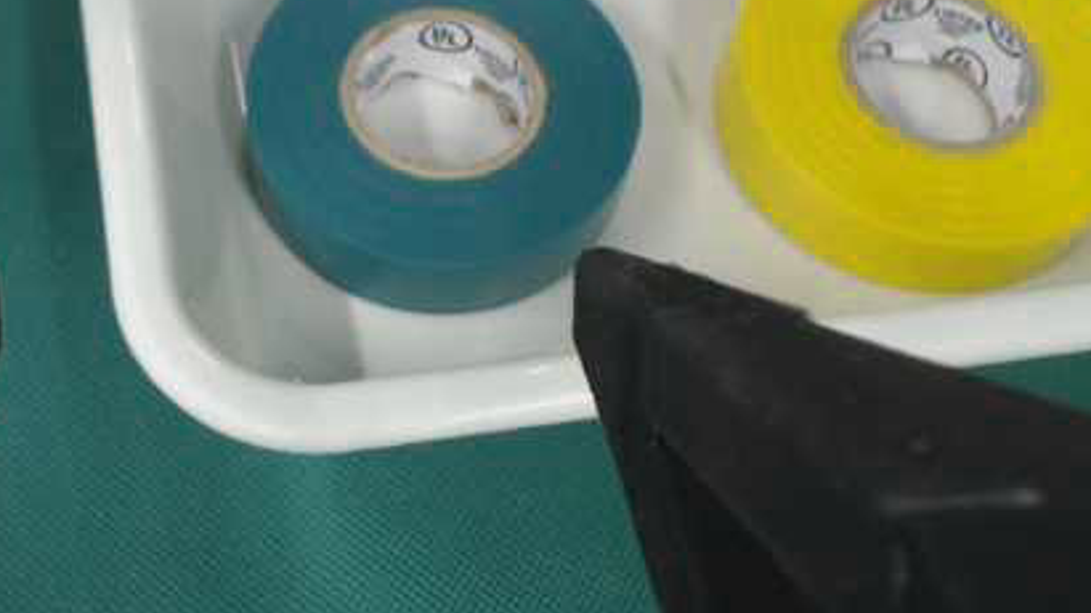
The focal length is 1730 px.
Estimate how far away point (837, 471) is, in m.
0.095
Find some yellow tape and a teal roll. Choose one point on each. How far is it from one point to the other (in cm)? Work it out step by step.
Yellow tape: pixel (898, 210), depth ≈ 29.9 cm
Teal roll: pixel (415, 232), depth ≈ 29.7 cm
Offset in the image plane ≈ 8.4 cm
Depth offset = 29.9 - 29.7 = 0.2 cm
Straight-line distance = sqrt(offset in the image plane^2 + depth offset^2) = sqrt(8.4^2 + 0.2^2) = 8.4 cm
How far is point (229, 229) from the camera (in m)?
0.315
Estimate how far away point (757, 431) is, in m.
0.107
